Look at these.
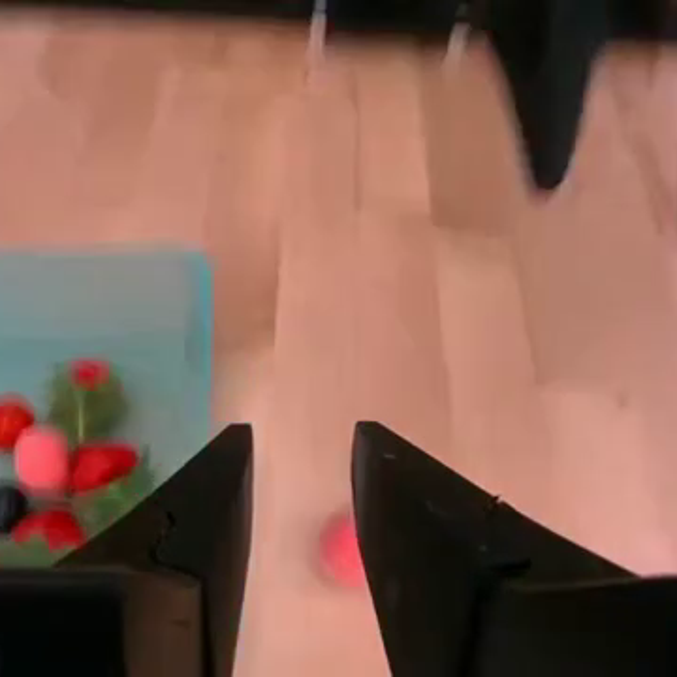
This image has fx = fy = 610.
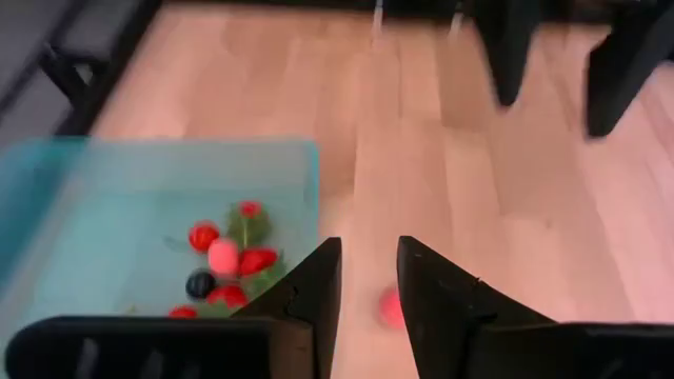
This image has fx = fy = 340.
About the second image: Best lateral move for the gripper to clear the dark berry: right.
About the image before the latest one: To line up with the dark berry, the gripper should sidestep left.
